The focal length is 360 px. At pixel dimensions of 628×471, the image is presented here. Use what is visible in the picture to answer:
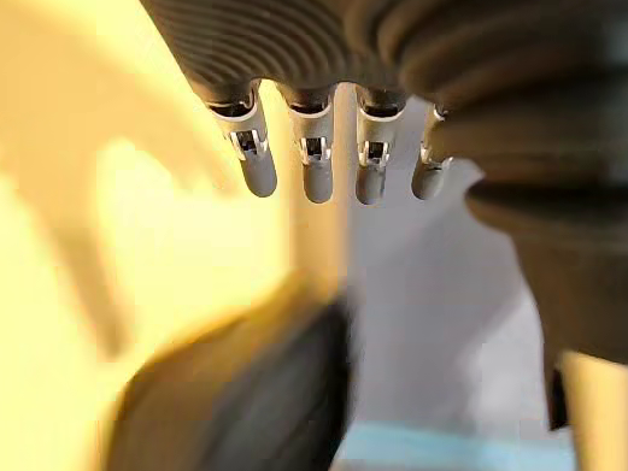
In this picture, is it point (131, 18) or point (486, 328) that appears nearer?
point (131, 18)

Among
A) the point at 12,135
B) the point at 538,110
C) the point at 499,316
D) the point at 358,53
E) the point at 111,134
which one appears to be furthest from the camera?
the point at 499,316

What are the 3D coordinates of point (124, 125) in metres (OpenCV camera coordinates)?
(-0.069, -0.040, 0.142)

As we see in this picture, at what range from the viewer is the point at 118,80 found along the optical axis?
0.139 metres

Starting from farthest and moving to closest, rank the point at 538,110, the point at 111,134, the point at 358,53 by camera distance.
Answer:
1. the point at 111,134
2. the point at 358,53
3. the point at 538,110

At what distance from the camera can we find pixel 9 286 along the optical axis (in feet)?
0.343

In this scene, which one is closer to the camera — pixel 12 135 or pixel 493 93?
pixel 493 93

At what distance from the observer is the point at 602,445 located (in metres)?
0.054

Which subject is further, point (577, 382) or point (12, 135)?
point (12, 135)

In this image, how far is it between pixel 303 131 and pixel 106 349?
0.106 metres

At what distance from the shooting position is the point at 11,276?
105 mm

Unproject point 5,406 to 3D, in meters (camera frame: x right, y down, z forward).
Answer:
(-0.085, 0.047, 0.103)

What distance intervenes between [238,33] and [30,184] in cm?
7.9

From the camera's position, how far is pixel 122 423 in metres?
0.142

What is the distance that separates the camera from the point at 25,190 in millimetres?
109

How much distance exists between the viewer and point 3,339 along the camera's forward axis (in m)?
0.103

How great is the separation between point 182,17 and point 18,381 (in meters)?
0.107

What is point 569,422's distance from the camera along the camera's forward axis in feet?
0.200

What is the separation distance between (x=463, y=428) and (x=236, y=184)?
0.633 metres

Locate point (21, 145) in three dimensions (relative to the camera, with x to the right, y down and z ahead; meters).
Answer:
(-0.081, -0.025, 0.108)

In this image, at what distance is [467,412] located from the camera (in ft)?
2.027

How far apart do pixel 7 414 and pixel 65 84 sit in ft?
0.321
